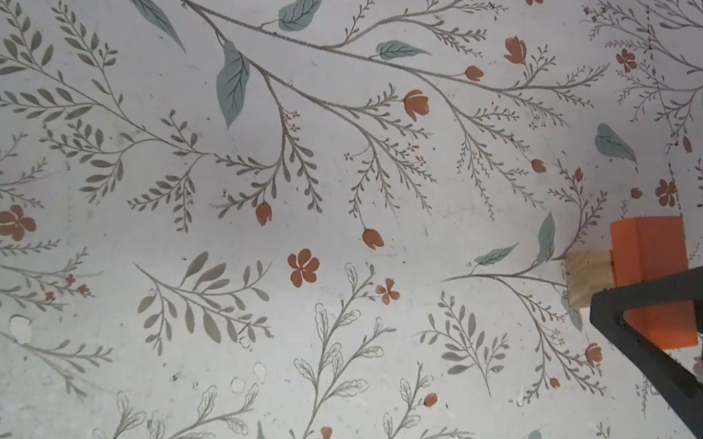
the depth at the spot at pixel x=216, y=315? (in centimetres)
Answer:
20.0 centimetres
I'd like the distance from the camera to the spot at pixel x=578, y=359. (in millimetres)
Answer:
261 millimetres
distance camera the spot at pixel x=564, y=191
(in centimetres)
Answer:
27.8 centimetres
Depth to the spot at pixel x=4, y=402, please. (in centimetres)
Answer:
16.6 centimetres
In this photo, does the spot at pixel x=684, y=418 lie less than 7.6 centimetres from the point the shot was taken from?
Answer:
no
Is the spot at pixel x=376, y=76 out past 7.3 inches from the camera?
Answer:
yes
